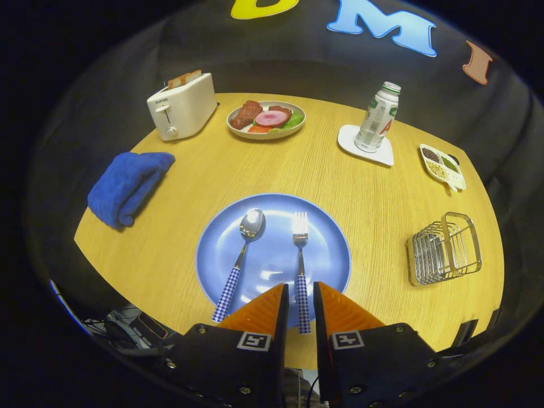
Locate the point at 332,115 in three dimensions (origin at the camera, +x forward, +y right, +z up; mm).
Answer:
(493, 175, 317)

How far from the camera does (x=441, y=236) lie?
0.746 ft

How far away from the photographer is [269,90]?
0.59m

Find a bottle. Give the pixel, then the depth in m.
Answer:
(377,118), 0.293 m

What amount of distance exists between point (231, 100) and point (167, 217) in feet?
1.83

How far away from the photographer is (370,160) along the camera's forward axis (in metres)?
0.36

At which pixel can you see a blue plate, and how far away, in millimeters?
(321,238), 252 millimeters

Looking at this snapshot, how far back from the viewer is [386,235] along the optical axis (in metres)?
0.25

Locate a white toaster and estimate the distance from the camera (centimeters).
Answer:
(180,106), 34.5 centimeters

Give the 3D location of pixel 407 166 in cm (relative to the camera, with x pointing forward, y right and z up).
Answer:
(35.2, 32.0, 11.1)

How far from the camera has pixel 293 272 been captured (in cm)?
22.6

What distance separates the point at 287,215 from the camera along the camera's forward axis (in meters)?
0.28

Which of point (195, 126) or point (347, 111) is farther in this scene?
point (347, 111)

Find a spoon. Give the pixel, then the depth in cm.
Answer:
(252, 224), 26.4 cm

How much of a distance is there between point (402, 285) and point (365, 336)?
218 millimetres

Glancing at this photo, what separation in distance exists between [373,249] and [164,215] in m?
0.36

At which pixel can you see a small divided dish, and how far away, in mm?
(441,165), 336 mm

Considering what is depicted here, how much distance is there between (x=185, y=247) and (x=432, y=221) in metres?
0.44

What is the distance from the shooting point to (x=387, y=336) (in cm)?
5.0

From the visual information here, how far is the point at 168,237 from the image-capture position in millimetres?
274

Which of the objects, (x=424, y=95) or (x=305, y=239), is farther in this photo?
(x=424, y=95)

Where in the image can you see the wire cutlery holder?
(445,248)

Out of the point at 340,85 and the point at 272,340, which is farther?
the point at 340,85
